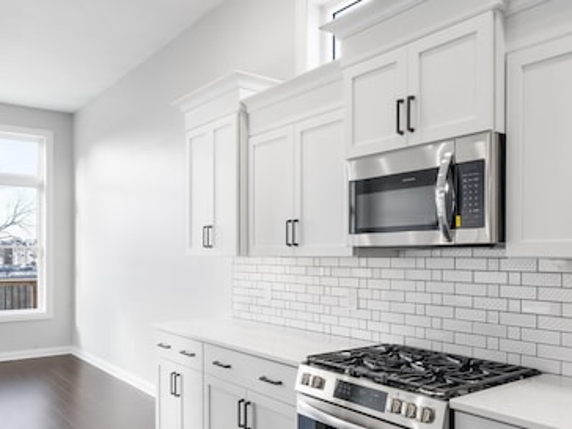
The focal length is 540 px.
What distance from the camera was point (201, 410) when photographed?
3.13 m

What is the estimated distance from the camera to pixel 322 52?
12.1 ft

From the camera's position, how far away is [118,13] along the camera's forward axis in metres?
4.64

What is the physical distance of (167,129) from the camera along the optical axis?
522 cm

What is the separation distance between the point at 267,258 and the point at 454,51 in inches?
80.7

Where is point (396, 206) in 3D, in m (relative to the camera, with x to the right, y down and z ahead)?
(0.48, -0.03, 2.38)

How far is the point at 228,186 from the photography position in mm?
3571

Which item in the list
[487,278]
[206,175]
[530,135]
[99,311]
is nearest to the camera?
[530,135]

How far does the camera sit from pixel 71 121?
25.3ft

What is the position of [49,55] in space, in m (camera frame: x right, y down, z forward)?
(-2.38, -1.58, 5.54)

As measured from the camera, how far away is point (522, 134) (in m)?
2.02

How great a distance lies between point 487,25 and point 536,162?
54 cm

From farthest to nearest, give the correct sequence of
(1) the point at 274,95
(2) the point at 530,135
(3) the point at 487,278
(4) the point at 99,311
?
(4) the point at 99,311, (1) the point at 274,95, (3) the point at 487,278, (2) the point at 530,135

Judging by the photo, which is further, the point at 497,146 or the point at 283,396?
the point at 283,396

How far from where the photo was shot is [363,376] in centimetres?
211

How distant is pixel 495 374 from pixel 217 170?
224cm

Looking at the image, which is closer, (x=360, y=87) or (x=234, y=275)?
(x=360, y=87)

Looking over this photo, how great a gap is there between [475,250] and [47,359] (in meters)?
6.34

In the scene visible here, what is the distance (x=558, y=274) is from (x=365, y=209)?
849 millimetres

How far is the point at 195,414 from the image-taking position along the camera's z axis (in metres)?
3.21

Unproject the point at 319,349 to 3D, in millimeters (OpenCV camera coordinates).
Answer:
(175, 704, 2767)

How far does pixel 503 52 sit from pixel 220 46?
9.53 ft

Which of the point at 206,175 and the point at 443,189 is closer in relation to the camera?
the point at 443,189
